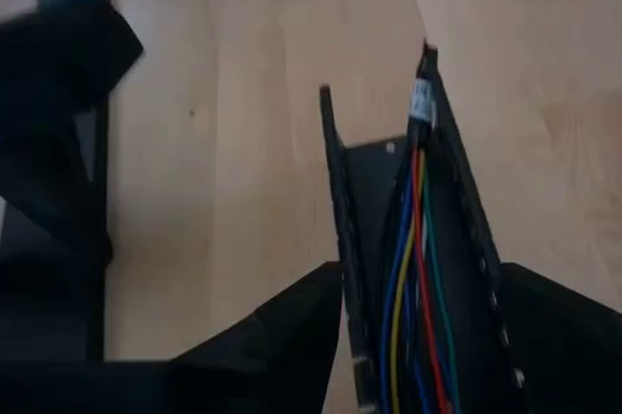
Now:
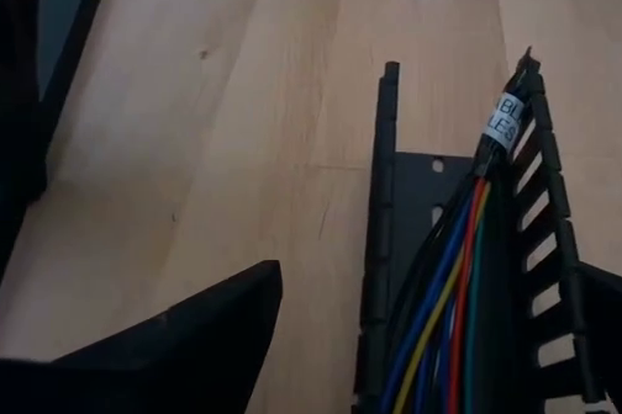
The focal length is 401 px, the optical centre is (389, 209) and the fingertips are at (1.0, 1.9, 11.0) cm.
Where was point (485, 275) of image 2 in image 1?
[439, 222]
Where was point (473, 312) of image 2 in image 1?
[434, 260]
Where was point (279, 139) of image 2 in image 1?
[267, 162]
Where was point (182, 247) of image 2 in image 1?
[219, 262]
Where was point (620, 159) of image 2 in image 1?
[536, 97]
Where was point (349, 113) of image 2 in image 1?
[314, 126]
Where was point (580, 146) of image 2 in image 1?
[502, 97]
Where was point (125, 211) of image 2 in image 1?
[172, 249]
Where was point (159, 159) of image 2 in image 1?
[184, 203]
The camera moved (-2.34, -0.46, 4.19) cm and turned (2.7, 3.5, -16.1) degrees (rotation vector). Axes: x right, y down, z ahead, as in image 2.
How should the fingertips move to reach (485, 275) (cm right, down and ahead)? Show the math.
Same point in image 1: (439, 222)
Lens distortion: small
Corrected for the turn = (439, 222) rotated by (-2.7, -3.5, 16.1) degrees = (407, 251)
Parallax in x = 407 - 485 = -78 px
Pixels from centre = 407 - 389 = 18 px
Depth = (focal length × move right - pixels from centre × move ahead) / parallax = (401 × (-2.34) - 18 × 4.19) / (-78) = (-938.34 - 75.42) / (-78) = -1013.76 / (-78) = 13.0 cm
Right of the camera = (x - centre x) × depth / focal length = (485 - 389) × 13.0 / 401 = 3.1 cm
Down from the camera = (y - centre y) × depth / focal length = (275 - 209) × 13.0 / 401 = 2.1 cm
Offset = (right, down, depth) - fingertips = (3.1, 2.1, 13.0) - (1.0, 1.9, 11.0) = (2.1, 0.2, 2.0) cm
Would closing now pinch that exact spot? no
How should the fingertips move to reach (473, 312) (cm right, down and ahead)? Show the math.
Same point in image 1: (434, 260)
Lens distortion: small
Corrected for the turn = (434, 260) rotated by (-2.7, -3.5, 16.1) degrees = (391, 286)
Parallax in x = 391 - 473 = -82 px
Pixels from centre = 391 - 389 = 2 px
Depth = (focal length × move right - pixels from centre × move ahead) / parallax = (401 × (-2.34) - 2 × 4.19) / (-82) = (-938.34 - 8.38) / (-82) = -946.72 / (-82) = 11.5 cm
Right of the camera = (x - centre x) × depth / focal length = (473 - 389) × 11.5 / 401 = 2.4 cm
Down from the camera = (y - centre y) × depth / focal length = (312 - 209) × 11.5 / 401 = 3.0 cm
Offset = (right, down, depth) - fingertips = (2.4, 3.0, 11.5) - (1.0, 1.9, 11.0) = (1.4, 1.1, 0.5) cm
Would closing now pinch that exact spot? maybe
